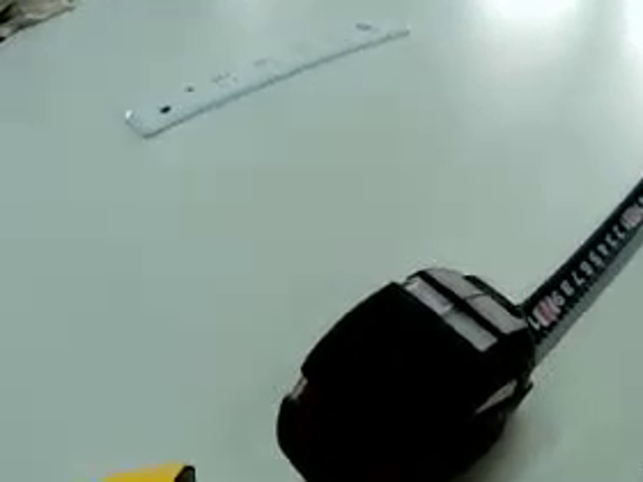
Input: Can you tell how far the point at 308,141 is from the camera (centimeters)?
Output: 33.2 cm
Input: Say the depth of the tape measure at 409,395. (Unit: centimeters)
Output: 11.1 cm
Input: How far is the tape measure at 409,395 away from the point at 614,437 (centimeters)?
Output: 12.4 cm
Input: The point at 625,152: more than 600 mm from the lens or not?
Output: no
